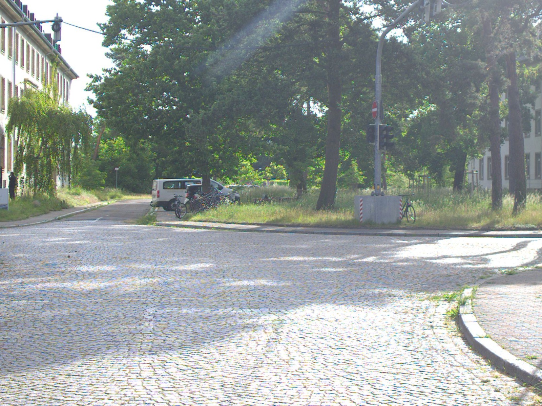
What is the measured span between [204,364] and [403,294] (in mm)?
7262

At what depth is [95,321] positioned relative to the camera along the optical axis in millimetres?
12780

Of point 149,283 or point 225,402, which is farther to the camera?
point 149,283

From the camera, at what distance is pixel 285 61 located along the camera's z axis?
42.5m

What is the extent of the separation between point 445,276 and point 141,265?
17.9 ft

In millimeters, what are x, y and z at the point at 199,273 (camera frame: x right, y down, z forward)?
(-1187, 1150, 19117)

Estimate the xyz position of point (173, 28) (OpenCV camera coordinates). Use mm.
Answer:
(-5258, -9374, 62731)

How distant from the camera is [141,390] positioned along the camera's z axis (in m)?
8.56

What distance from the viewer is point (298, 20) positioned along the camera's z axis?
41.8m

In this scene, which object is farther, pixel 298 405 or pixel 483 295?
pixel 483 295

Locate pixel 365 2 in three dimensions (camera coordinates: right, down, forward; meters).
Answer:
(3.83, -8.13, 47.28)

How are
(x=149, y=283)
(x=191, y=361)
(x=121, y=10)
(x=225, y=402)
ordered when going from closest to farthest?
1. (x=225, y=402)
2. (x=191, y=361)
3. (x=149, y=283)
4. (x=121, y=10)

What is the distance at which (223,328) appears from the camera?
40.2ft

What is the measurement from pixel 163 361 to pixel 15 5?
61.2m

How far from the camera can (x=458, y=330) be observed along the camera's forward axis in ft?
41.5

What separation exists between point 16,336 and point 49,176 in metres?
57.6

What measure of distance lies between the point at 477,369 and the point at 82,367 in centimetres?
339

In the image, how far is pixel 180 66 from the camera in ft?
185

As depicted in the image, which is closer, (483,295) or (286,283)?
(483,295)

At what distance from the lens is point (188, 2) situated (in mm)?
57989

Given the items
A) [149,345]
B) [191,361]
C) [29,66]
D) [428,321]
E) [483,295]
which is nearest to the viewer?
[191,361]

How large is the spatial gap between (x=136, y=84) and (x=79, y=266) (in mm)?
38054

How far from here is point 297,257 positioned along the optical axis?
23.9 m
